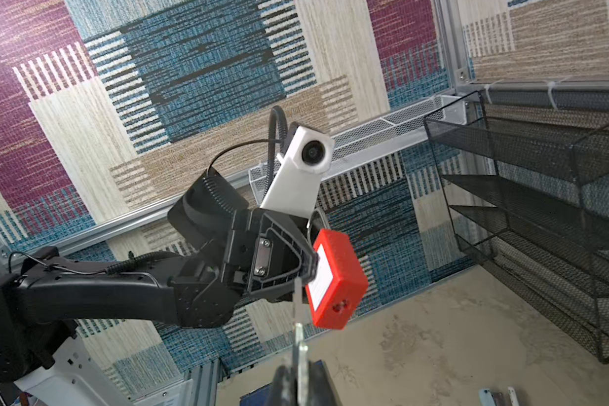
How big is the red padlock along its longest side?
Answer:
2 inches
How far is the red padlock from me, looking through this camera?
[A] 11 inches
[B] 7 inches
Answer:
[B]
